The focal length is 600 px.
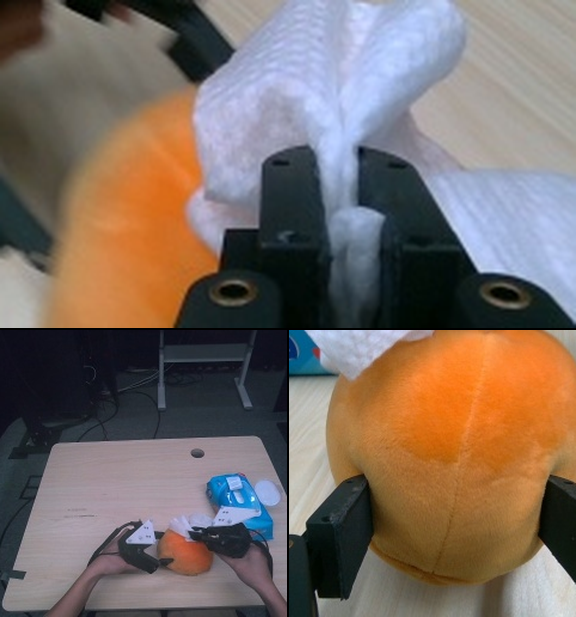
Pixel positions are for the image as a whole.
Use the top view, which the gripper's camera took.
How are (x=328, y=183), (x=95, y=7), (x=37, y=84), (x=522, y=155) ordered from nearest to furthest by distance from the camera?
(x=328, y=183) → (x=95, y=7) → (x=522, y=155) → (x=37, y=84)

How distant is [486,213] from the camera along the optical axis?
116 millimetres

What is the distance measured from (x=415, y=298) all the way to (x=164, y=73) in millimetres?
232

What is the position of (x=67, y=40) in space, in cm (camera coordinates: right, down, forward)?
(-11.2, -6.3, 30.1)

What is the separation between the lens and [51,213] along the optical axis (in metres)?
0.236

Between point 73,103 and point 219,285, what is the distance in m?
0.227

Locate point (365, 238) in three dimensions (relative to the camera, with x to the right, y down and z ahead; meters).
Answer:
(0.011, 0.010, 0.084)

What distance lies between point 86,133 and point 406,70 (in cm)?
18.2

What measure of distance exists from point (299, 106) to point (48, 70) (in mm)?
219

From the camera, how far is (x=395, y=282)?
74 millimetres

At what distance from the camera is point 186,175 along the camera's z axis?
0.116 meters

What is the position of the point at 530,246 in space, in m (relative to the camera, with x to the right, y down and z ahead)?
(0.045, 0.015, 0.113)

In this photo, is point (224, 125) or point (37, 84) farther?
point (37, 84)

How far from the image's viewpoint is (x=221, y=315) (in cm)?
6.3

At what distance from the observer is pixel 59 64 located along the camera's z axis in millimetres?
289

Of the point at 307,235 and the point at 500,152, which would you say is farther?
the point at 500,152

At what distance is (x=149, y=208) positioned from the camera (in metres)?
0.111

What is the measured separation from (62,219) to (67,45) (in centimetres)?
10.6

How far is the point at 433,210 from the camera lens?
8.3 centimetres

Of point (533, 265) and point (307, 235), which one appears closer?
point (307, 235)

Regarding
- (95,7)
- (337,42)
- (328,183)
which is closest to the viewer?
(328,183)

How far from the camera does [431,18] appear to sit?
125mm

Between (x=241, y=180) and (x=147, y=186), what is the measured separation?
0.71 inches
